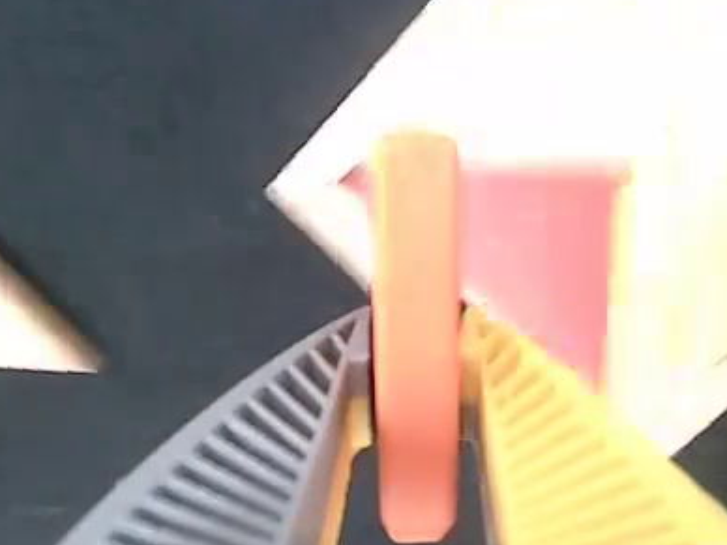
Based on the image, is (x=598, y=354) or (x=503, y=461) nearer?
(x=503, y=461)

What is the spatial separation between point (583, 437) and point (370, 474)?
5.39 inches

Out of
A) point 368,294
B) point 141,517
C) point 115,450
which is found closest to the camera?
point 141,517

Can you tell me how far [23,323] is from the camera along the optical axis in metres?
0.227

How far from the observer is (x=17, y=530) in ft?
0.830

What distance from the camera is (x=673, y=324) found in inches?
8.10

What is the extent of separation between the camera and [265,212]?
21.3 cm

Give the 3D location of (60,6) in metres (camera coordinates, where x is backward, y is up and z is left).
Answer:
(-0.203, 0.063, 0.071)

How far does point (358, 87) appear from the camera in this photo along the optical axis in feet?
0.651

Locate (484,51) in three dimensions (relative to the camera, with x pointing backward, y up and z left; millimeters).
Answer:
(-191, 51, -28)

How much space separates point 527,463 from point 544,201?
11.1 cm

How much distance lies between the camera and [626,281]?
204mm

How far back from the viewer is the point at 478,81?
193 mm

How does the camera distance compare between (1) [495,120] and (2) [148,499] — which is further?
(1) [495,120]

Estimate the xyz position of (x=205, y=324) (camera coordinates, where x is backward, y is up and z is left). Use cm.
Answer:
(-22.5, -1.3, 4.0)

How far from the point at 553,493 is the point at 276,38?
0.451 ft

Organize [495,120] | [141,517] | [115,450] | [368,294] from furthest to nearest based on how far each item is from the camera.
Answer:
[115,450] > [368,294] > [495,120] > [141,517]

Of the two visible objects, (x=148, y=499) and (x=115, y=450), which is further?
(x=115, y=450)

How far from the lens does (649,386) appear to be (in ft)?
0.694

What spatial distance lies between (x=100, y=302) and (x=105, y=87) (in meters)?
0.056

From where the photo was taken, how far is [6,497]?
0.250 metres

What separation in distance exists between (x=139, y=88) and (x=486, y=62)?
3.27 inches

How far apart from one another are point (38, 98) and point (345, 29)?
0.253ft
